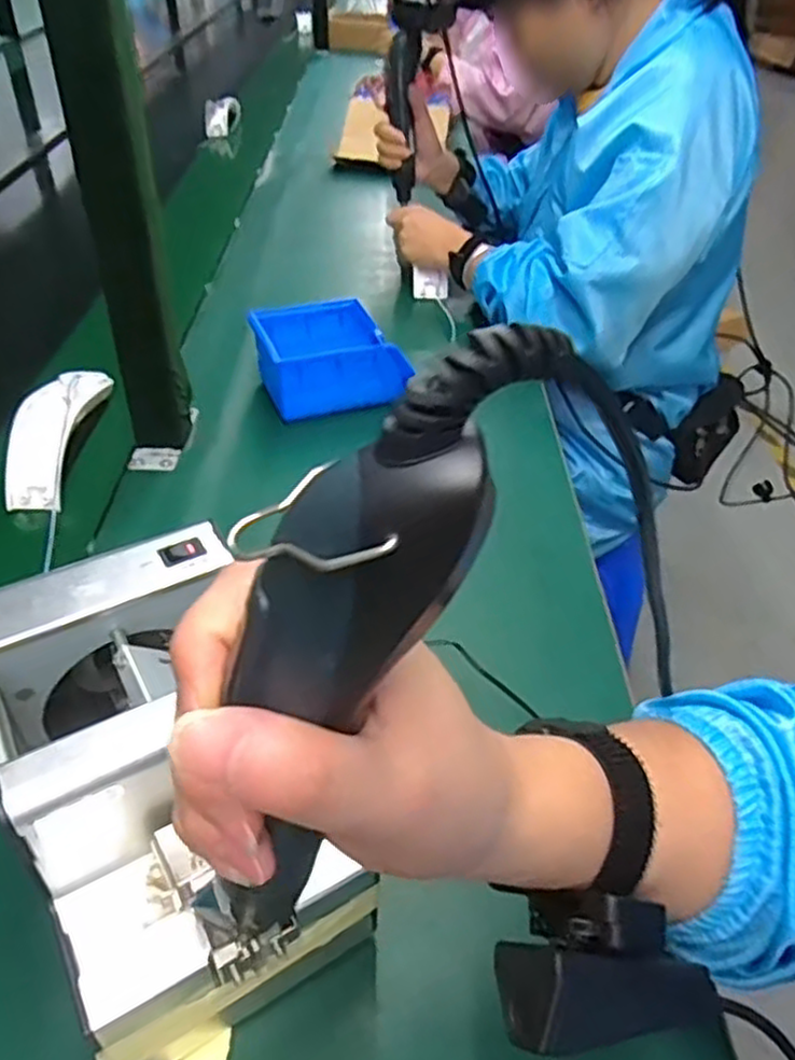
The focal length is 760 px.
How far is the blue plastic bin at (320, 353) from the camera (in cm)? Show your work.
Edges: (262, 385), (406, 357)
Real size across the line of sight: about 14.5 cm
Size in pixels = sqrt((406 - 262)^2 + (385 - 357)^2) = 147 px
Distance from the camera = focal length * real size / size in pixels = 760 * 14.5 / 147 = 75.0 cm
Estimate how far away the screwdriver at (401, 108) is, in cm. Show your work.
Edges: (407, 30), (398, 201)
Real size across the line of sight: about 22.1 cm
Size in pixels = sqrt((407 - 398)^2 + (201 - 30)^2) = 171 px
Distance from the camera = focal length * real size / size in pixels = 760 * 22.1 / 171 = 98.2 cm
